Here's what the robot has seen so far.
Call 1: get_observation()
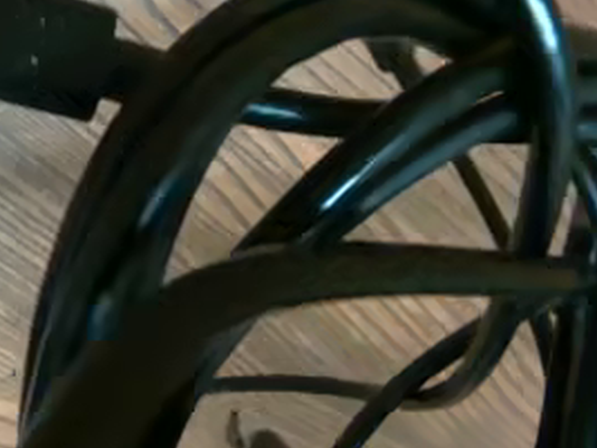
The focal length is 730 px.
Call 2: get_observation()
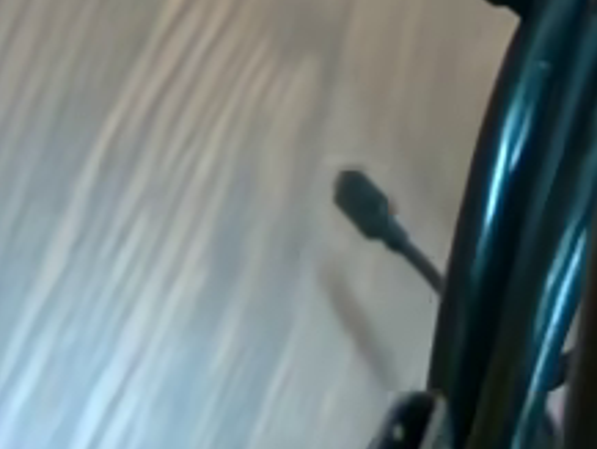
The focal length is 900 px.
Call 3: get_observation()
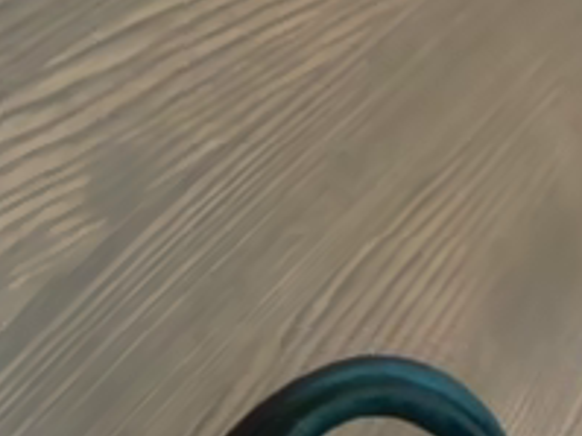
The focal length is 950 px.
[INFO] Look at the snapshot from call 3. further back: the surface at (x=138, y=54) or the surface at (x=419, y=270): The surface at (x=419, y=270)
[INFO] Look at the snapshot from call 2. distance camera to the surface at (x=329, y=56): 38.7 cm
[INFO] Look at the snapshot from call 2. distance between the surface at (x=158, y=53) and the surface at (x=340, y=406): 15.8 cm
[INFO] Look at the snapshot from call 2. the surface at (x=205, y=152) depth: 36.7 cm
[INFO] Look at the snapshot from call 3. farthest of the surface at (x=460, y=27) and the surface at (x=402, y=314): The surface at (x=460, y=27)
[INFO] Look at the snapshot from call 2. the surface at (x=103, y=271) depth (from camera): 34.9 cm
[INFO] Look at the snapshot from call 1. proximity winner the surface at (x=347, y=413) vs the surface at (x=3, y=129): The surface at (x=3, y=129)
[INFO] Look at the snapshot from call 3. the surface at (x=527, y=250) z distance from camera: 65.3 cm
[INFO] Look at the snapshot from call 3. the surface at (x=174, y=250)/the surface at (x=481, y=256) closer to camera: The surface at (x=174, y=250)
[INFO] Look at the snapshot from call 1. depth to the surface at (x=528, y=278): 11.5 cm
